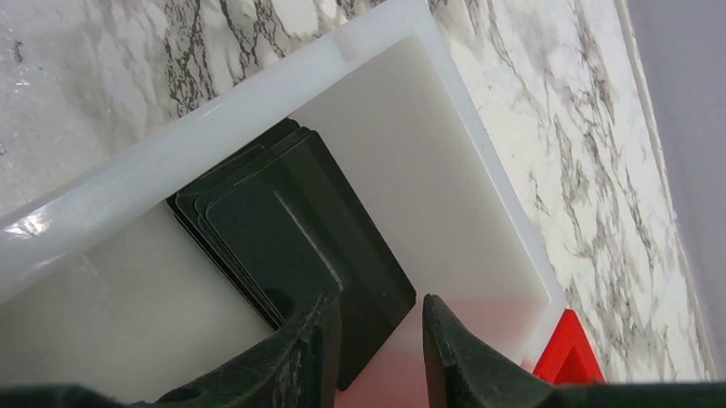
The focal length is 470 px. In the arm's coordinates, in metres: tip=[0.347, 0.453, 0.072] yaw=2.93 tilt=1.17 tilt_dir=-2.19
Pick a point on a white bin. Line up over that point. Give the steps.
White bin: at (444, 144)
Spot straight below the gripper: (298, 305)
Error right in the picture ~ 0.008 m
Error up in the picture ~ 0.049 m
Picture right, in the arm's axes = (cos(yaw), sin(yaw)) = (cos(2.93), sin(2.93)) = (-0.978, 0.210)
Picture up, in the arm's axes = (-sin(yaw), cos(yaw)) = (-0.210, -0.978)
Move = error right * picture right + error up * picture up = 0.008 * (-0.978, 0.210) + 0.049 * (-0.210, -0.978) = (-0.018, -0.046) m
Goal = tip + move = (0.347, 0.453) + (-0.018, -0.046) = (0.329, 0.407) m
Length of the move = sqrt((-0.018)**2 + (-0.046)**2) = 0.049 m
Lined up already (within 0.02 m)? 0.049 >= 0.02, so no
